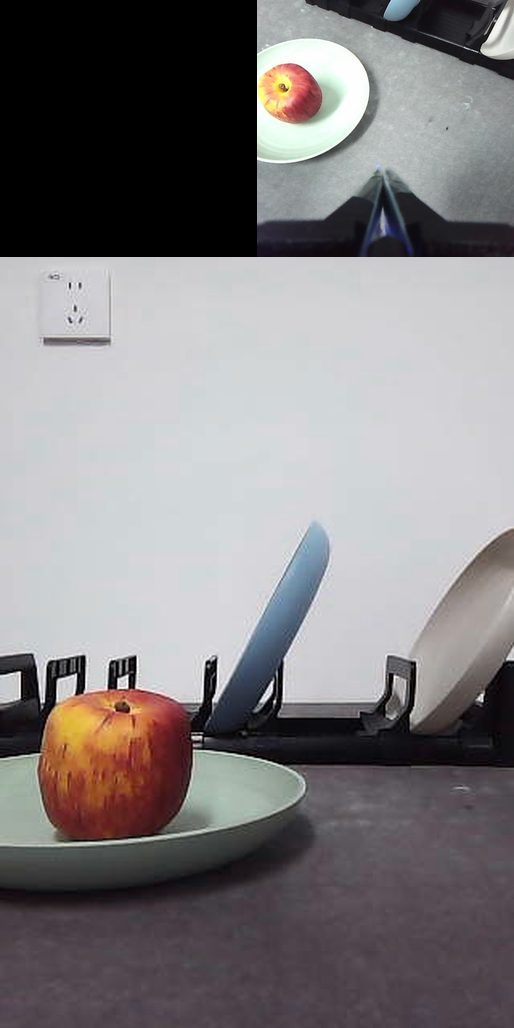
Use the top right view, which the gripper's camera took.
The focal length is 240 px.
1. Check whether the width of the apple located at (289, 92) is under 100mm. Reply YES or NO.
YES
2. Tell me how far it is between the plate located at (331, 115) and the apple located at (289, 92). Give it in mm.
70mm
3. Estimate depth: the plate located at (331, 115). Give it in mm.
333mm
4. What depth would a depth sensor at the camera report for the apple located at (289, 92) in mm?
275mm
